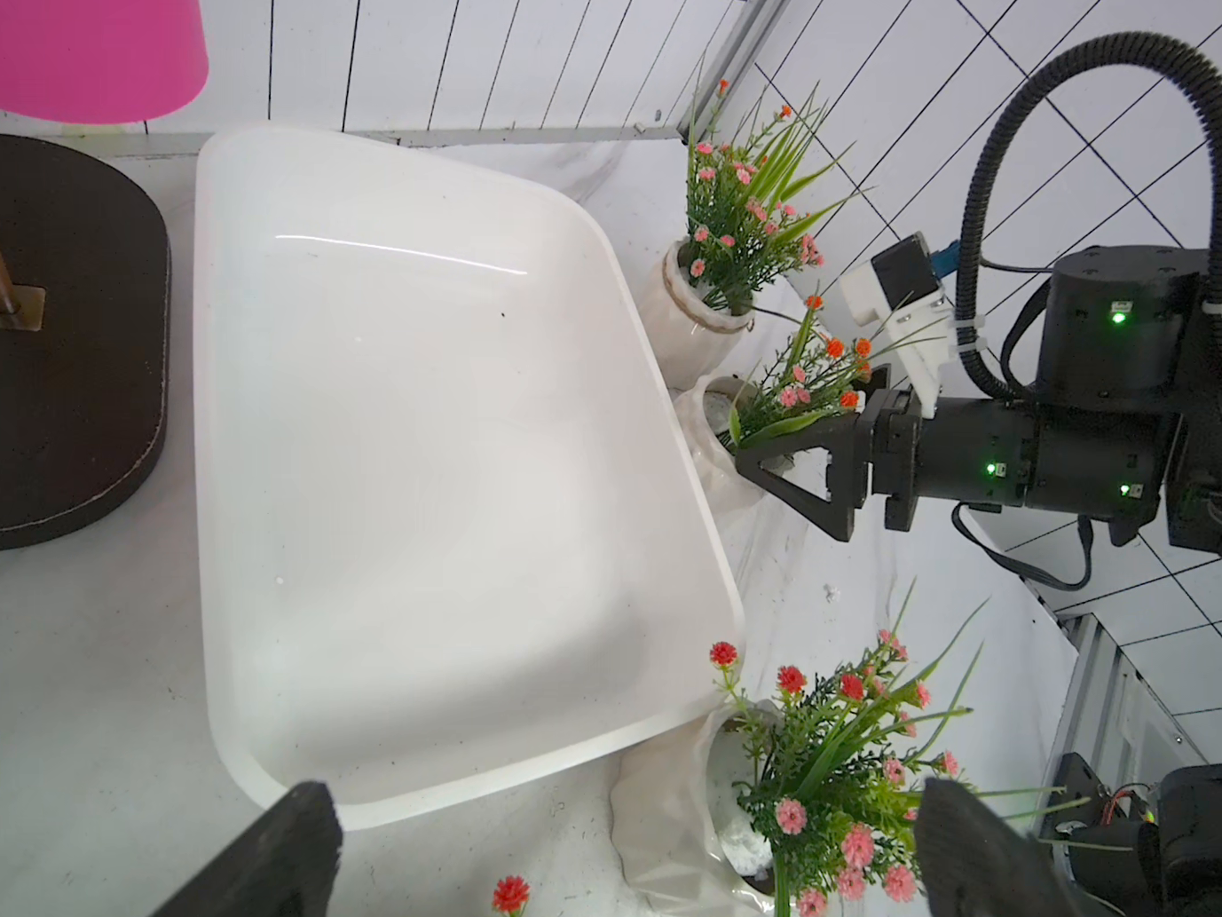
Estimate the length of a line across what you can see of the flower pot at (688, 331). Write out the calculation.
Real size: about 8.6 cm
Edges: (642, 281), (720, 361)
Size in the image = sqrt((720 - 642)^2 + (361 - 281)^2) = 112 px
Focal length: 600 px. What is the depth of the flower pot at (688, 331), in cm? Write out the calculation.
Distance = focal length * real size / size in the image = 600 * 8.6 / 112 = 46.1 cm
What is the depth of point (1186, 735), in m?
0.621
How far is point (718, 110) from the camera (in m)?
0.714
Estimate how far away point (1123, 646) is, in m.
0.637
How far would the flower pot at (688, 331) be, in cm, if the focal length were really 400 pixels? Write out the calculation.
Distance = focal length * real size / size in the image = 400 * 8.6 / 112 = 30.7 cm
